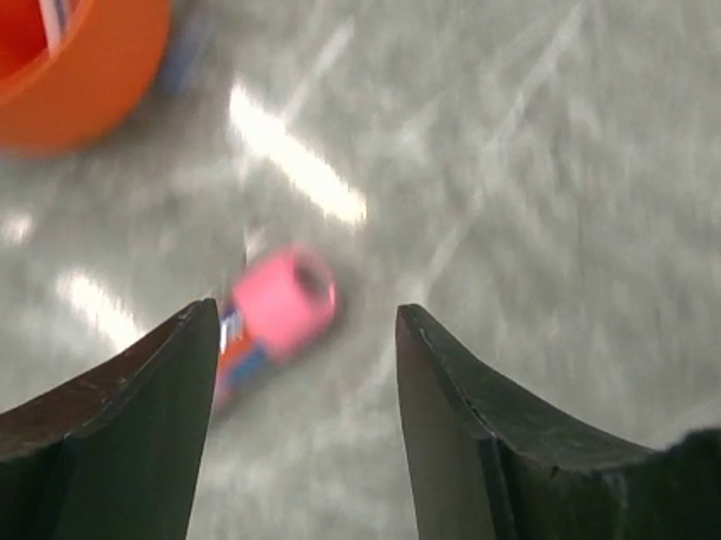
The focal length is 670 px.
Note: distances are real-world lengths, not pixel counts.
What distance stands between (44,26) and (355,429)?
0.818 ft

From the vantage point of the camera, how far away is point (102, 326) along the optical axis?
1.167ft

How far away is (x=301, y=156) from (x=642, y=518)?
31.9 centimetres

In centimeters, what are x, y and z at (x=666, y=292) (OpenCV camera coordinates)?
(15.0, 1.1, 33.3)

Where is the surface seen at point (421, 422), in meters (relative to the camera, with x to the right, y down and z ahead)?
(0.010, 0.025, 0.112)

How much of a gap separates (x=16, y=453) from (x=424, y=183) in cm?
29.2

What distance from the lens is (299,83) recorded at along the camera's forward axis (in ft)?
1.15

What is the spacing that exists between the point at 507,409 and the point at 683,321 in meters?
0.28

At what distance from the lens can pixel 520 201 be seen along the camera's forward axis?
1.113 feet

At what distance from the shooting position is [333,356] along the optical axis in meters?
0.35

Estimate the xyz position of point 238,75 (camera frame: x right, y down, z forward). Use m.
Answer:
(-0.066, -0.106, 0.352)

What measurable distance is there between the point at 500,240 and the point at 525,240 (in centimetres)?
1.3

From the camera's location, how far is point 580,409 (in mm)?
336

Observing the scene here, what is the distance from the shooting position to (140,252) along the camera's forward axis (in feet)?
1.16

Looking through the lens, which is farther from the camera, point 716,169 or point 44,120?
point 716,169

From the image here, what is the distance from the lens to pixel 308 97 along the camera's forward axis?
13.72 inches

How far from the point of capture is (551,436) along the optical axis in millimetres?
78

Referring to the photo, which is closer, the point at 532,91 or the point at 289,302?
the point at 289,302

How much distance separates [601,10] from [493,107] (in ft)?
0.24

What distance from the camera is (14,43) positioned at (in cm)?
29.9
